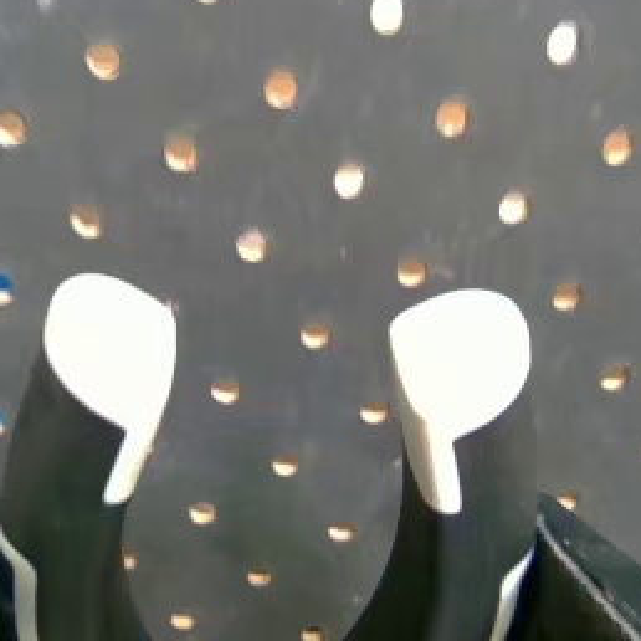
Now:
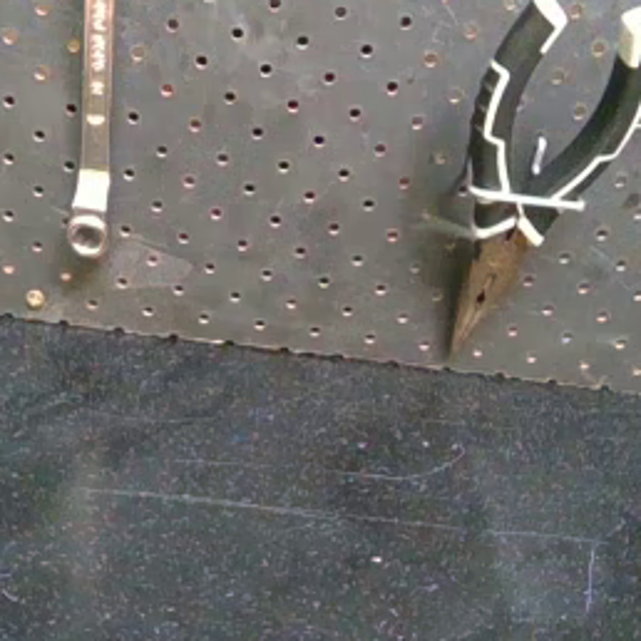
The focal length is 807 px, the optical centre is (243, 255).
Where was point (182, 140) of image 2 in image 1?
out of view
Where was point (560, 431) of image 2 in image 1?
out of view
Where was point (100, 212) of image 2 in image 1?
out of view
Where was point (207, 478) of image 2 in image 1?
out of view
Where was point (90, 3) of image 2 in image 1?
out of view
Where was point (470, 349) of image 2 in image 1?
out of view
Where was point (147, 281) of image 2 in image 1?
out of view
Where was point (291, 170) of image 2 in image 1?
out of view
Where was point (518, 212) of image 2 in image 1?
out of view
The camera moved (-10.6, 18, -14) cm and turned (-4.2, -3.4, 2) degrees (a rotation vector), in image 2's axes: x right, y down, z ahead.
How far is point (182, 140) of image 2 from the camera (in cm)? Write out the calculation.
Same point in image 1: out of view, so can't triangulate
Estimated depth ≈ 34.5 cm
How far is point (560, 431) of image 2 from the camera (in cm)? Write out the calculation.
Same point in image 1: out of view, so can't triangulate
Estimated depth ≈ 36.6 cm
